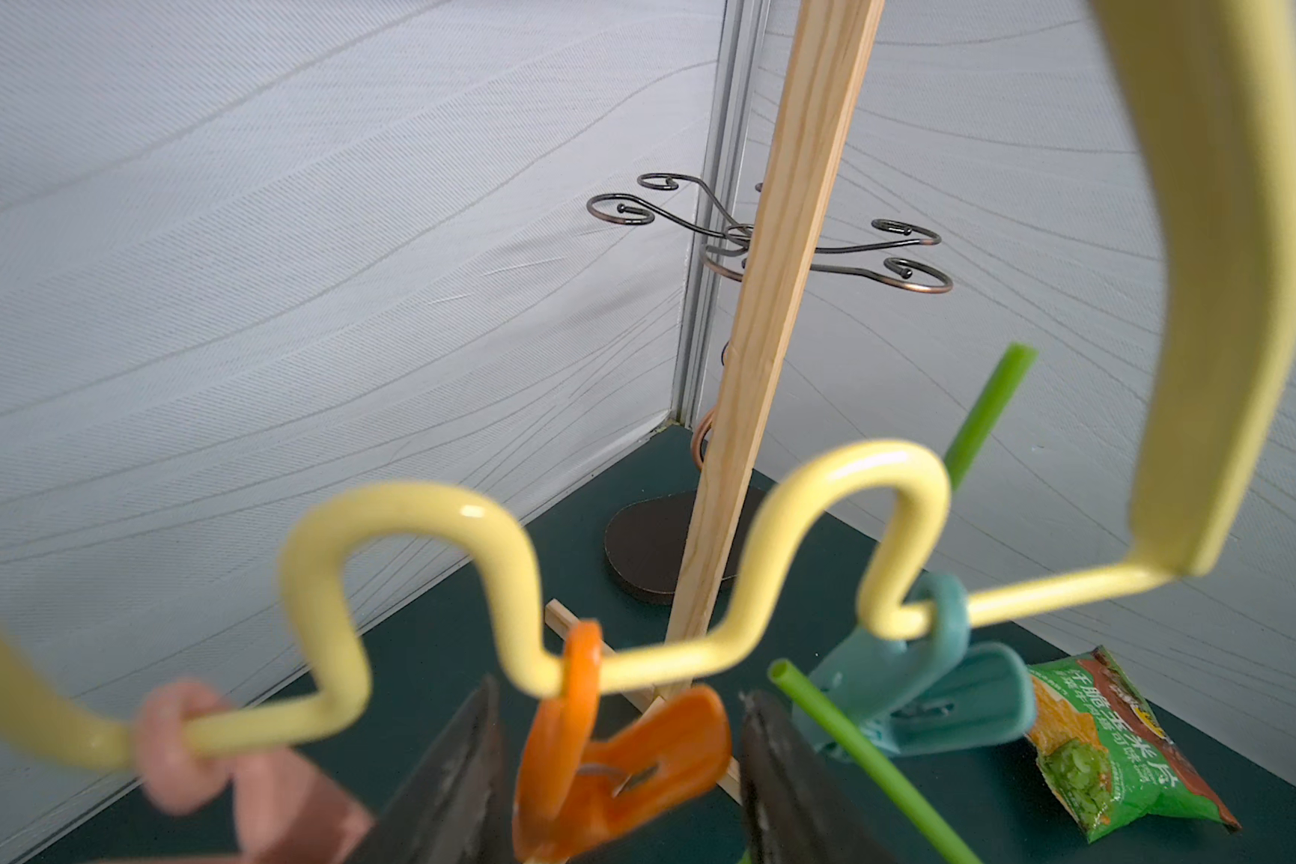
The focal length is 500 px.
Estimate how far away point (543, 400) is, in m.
0.532
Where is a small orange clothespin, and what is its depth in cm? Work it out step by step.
Position in the image: (564, 809)
Opposite edges: (531, 730), (695, 797)
Span in the image = sqrt((695 - 531)^2 + (797 - 730)^2) = 177 px
True span: about 3.5 cm
Distance = focal length * true span / span in the image = 500 * 3.5 / 177 = 9.9 cm
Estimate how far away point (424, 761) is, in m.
0.074
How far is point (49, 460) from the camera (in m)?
0.265
